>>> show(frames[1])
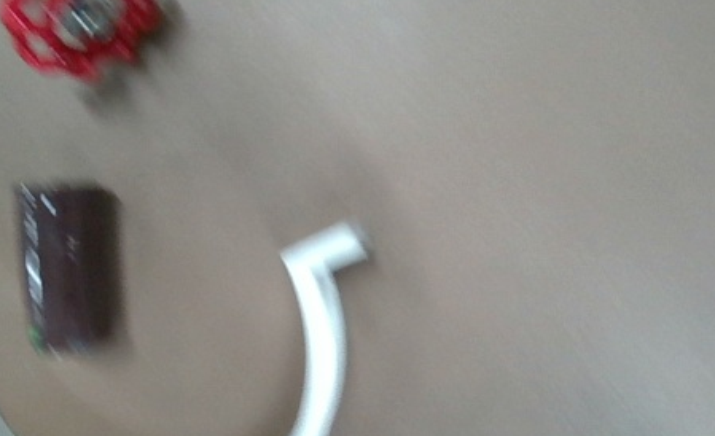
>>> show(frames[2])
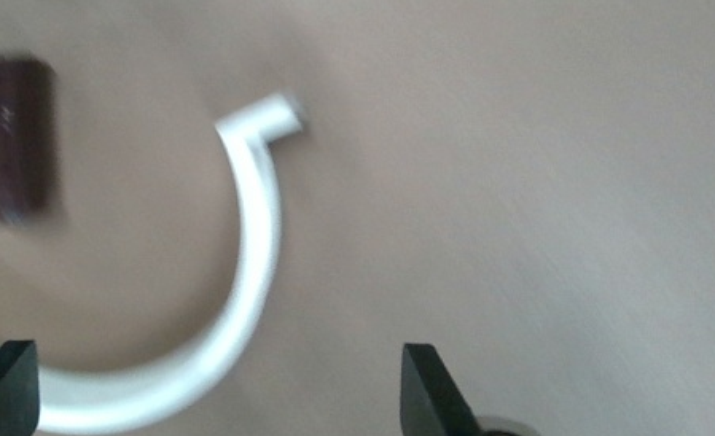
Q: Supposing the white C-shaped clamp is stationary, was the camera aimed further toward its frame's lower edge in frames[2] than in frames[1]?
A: Yes
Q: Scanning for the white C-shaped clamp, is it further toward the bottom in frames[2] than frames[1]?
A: No
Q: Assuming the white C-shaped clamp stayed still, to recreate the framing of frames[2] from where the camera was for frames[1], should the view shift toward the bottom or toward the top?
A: Toward the bottom
